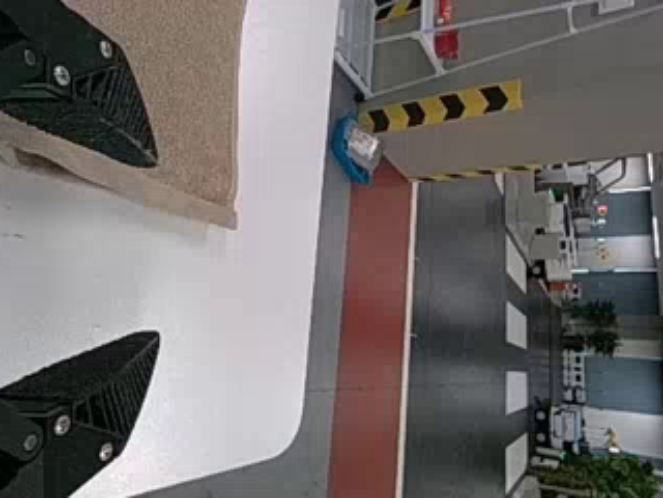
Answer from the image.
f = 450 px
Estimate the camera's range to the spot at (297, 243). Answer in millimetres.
~423 millimetres
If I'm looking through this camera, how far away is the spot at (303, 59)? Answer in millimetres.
~445 millimetres
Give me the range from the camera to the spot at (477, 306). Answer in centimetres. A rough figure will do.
~476 centimetres
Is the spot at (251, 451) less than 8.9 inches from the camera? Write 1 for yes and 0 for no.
0
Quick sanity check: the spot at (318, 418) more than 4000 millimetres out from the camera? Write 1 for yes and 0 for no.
0
